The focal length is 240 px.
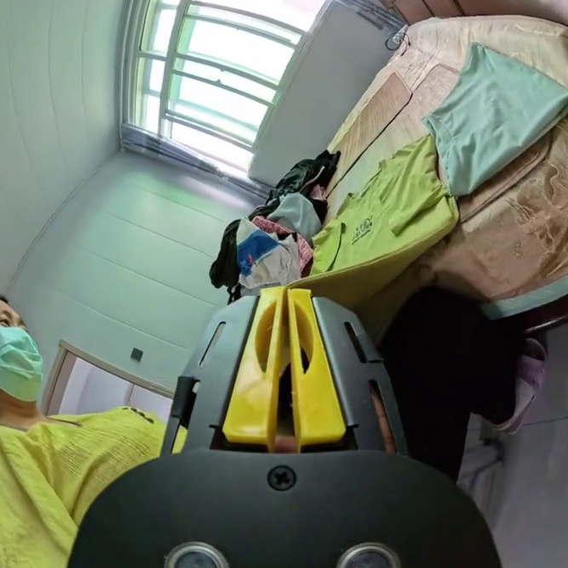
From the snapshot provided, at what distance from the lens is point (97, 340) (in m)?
2.096

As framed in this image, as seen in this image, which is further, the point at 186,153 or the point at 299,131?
the point at 186,153

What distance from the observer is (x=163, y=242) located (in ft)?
9.362

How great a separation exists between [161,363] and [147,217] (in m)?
1.939

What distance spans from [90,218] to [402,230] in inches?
140.88

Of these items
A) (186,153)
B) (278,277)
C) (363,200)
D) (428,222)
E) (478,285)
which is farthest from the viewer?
(186,153)

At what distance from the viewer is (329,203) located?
1.270 m

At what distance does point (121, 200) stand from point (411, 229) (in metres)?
3.604

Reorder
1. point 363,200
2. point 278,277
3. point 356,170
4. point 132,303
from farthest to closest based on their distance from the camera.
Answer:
1. point 132,303
2. point 278,277
3. point 356,170
4. point 363,200

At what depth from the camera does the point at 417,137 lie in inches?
25.05

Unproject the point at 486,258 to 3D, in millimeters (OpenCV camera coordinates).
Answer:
(363, -51, 333)

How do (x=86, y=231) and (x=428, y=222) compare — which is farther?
(x=86, y=231)

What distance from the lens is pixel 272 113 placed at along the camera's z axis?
2469 millimetres

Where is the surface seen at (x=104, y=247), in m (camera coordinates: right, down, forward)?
(-2.264, -0.491, 2.475)

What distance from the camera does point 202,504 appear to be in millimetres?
36

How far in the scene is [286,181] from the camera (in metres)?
1.567

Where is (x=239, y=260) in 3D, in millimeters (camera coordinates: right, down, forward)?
(-252, -138, 1342)

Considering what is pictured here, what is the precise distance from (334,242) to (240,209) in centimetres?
289.4

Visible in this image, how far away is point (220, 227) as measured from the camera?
3278 mm

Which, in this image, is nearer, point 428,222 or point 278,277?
point 428,222

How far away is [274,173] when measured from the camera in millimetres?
3226

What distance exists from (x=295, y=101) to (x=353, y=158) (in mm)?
1801

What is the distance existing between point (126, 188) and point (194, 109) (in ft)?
4.883
